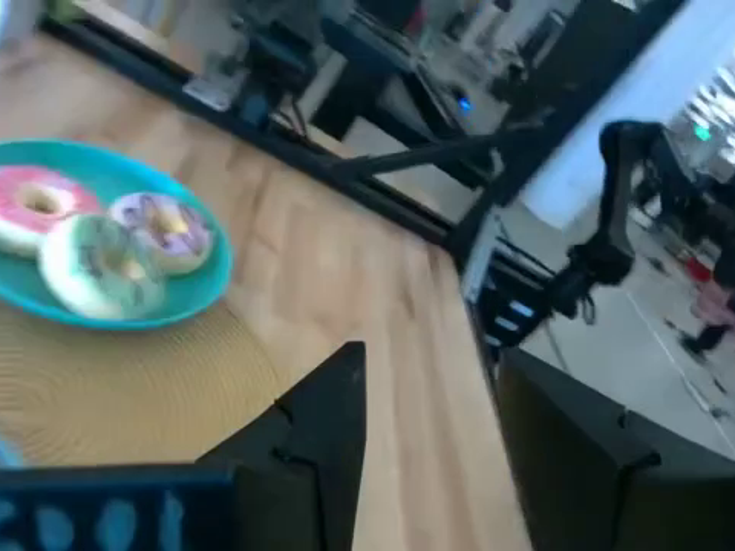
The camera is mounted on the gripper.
Give me the range from the camera to the green donut at x=101, y=268.
about 33.1 centimeters

If I'm looking through this camera, how far away is the pink donut at x=26, y=207?
about 35.3 centimeters

Which one is closer to the lens, the lilac donut at x=170, y=227 or pixel x=386, y=161, in this image?
the lilac donut at x=170, y=227

For this image, determine the depth of pixel x=239, y=202.
about 56.2 centimeters

Determine whether pixel x=337, y=219 is located at a distance greater than 30 centimeters from the camera. Write 1 for yes and 0 for no.
1

